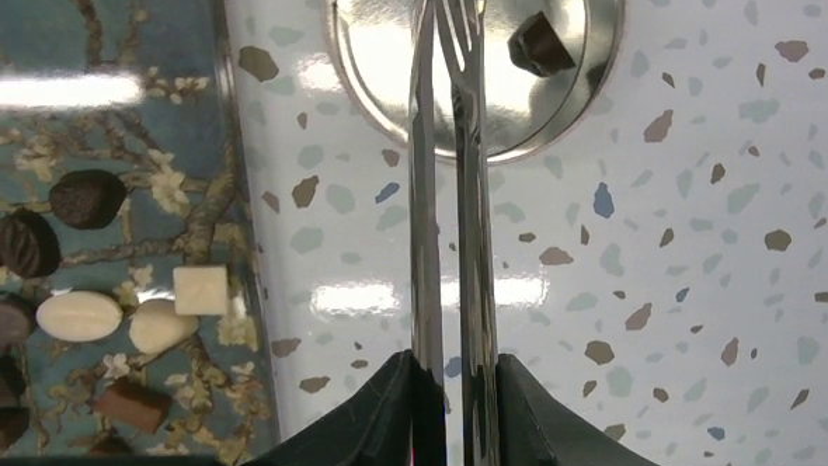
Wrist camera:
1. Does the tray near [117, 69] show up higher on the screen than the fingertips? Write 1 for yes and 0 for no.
1
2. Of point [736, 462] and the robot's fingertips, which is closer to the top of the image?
the robot's fingertips
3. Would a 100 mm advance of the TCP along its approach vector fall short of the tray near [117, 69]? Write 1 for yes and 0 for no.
1
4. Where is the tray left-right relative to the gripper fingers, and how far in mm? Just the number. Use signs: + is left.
173
